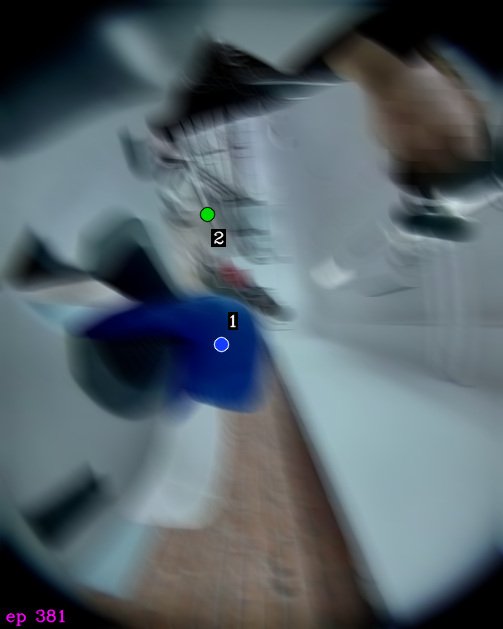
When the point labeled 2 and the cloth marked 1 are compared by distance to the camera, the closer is the cloth marked 1.
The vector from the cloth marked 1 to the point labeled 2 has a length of 4.30 metres.
